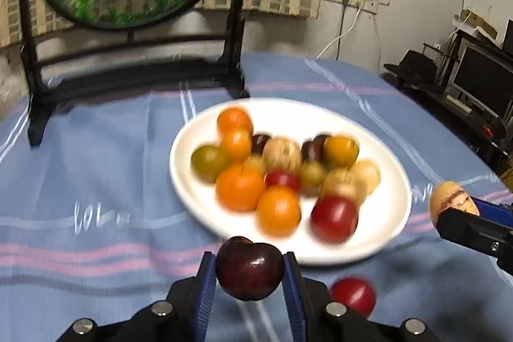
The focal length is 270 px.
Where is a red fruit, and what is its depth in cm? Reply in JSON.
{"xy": [354, 295], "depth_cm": 16.0}
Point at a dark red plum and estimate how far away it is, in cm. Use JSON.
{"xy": [250, 273], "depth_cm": 10.7}
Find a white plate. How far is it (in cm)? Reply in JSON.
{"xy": [391, 215], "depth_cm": 23.8}
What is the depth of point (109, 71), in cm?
35.4
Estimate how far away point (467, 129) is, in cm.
80.7
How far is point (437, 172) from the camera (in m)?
0.326
